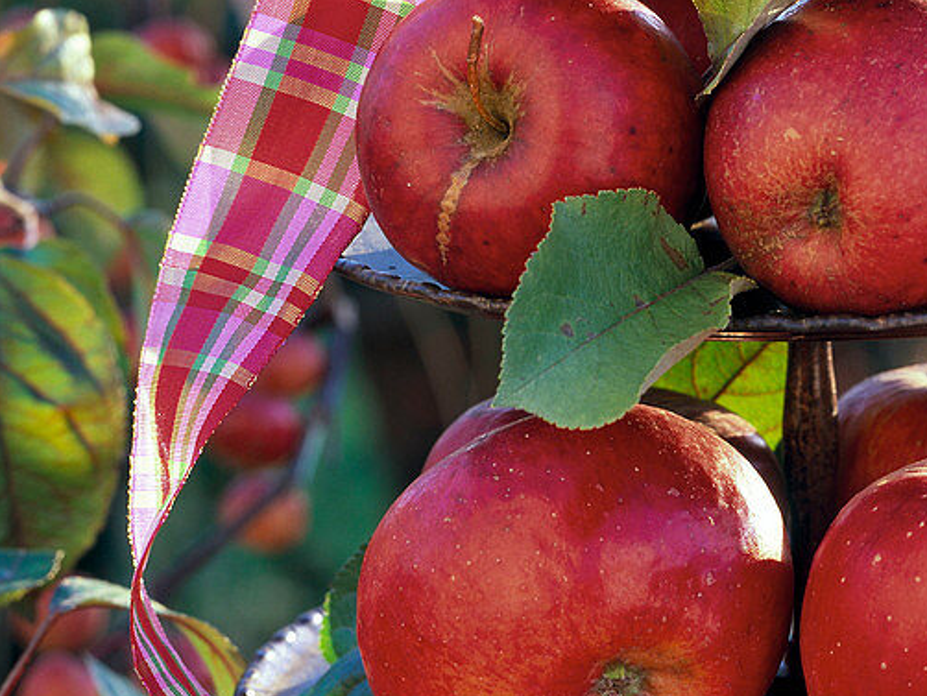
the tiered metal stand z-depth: 27.3 in
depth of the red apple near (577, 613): 23.5 in
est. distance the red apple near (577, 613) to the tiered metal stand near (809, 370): 4.3 in
